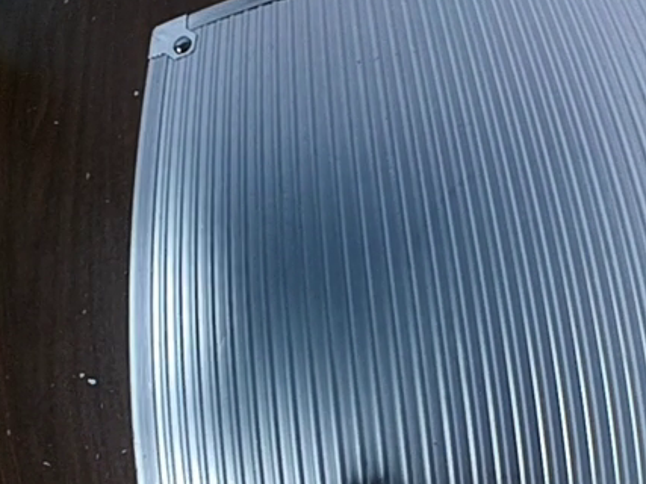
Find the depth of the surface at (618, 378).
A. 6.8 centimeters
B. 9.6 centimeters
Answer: B
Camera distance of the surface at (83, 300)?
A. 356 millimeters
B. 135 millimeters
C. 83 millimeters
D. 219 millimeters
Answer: D
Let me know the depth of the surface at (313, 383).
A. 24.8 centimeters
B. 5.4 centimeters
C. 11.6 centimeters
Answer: C
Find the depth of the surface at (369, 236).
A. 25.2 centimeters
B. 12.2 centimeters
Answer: B
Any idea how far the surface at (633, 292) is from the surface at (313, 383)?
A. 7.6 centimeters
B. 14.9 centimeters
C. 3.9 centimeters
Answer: A
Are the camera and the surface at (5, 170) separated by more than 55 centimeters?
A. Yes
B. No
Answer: B
